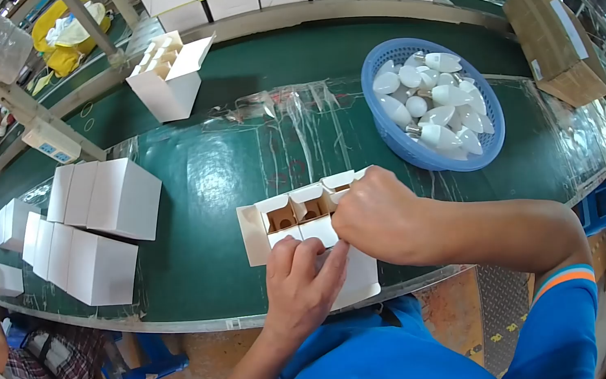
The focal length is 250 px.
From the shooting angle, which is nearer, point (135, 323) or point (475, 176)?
point (135, 323)

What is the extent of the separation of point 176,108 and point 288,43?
37.7cm

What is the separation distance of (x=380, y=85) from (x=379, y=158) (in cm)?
13.0

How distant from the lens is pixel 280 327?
24.8cm

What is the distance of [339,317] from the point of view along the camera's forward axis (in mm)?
378

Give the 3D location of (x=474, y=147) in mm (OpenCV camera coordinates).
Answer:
(295, -73, 353)

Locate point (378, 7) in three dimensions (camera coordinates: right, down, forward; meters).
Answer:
(0.226, -0.518, 0.551)

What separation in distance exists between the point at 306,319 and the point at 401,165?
31.7 centimetres

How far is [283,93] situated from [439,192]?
1.173ft

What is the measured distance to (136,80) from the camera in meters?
0.35

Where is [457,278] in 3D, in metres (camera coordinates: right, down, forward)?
(0.799, 0.447, 1.044)

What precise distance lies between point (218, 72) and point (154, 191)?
371 millimetres

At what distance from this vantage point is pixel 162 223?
0.41 m

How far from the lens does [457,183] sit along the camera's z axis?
415 millimetres

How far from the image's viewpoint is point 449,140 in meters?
0.36

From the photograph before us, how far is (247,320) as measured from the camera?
13.95 inches

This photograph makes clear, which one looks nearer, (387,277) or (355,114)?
(387,277)

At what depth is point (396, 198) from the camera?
0.672 ft

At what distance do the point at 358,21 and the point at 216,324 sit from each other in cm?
82.1

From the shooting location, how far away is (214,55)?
0.57 metres
